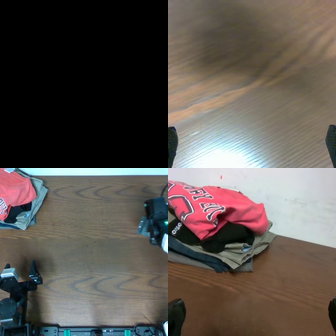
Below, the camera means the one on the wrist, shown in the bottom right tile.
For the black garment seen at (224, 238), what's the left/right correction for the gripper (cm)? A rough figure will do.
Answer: left: 8 cm
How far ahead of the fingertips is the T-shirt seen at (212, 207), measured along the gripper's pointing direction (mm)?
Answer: approximately 253 mm
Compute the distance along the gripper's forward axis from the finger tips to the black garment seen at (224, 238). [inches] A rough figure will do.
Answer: approximately 10 in
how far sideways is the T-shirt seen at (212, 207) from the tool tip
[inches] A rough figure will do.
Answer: left: 4 in
